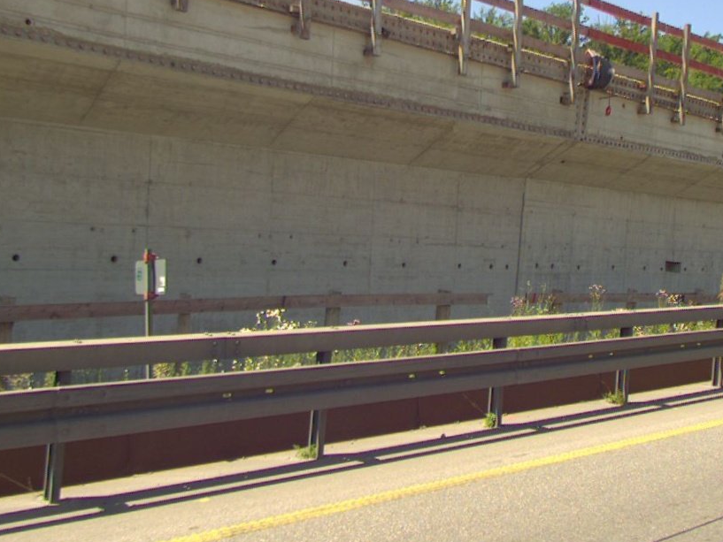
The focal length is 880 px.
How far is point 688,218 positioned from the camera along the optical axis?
59.6 feet

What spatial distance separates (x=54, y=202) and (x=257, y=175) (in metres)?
2.67

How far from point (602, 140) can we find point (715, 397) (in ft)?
19.4

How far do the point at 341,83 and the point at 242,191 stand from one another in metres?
1.83

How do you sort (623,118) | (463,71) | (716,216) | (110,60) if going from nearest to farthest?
(110,60) < (463,71) < (623,118) < (716,216)

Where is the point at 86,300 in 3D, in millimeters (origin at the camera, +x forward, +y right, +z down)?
(8322, -2595, 266)

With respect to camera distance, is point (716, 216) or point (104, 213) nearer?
point (104, 213)

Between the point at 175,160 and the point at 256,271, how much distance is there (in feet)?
5.80

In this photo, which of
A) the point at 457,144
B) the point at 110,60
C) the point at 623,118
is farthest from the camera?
the point at 623,118

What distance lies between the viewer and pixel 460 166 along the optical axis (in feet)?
44.7

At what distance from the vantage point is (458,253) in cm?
1376

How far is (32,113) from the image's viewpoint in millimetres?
9352

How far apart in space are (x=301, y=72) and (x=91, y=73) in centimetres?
248

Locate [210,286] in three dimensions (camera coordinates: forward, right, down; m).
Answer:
(10.97, -1.88, 0.19)

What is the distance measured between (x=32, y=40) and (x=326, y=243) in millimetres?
4901

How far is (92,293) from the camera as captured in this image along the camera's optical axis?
32.8ft

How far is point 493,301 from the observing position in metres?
14.4

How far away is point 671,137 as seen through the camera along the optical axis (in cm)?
1566

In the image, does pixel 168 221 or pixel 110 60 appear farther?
pixel 168 221

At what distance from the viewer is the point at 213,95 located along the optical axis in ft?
32.8

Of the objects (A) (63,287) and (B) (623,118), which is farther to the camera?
(B) (623,118)

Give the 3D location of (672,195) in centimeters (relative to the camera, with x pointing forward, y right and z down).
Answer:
(1774, 629, -148)

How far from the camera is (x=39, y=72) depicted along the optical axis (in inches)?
345
